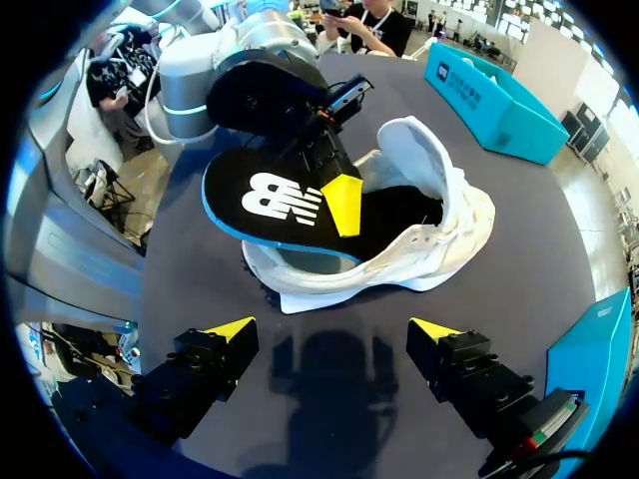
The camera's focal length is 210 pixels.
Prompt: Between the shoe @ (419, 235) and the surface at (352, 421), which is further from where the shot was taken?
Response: the surface at (352, 421)

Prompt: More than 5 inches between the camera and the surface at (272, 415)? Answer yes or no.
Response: yes

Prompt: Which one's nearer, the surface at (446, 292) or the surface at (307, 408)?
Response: the surface at (307, 408)

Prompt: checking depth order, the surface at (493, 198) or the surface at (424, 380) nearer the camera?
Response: the surface at (424, 380)

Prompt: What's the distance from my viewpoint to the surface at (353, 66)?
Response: approx. 18.9 inches

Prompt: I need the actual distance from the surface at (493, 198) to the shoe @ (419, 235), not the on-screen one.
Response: approx. 10.7 inches

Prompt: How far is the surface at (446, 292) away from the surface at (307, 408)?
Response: approx. 8.1 inches

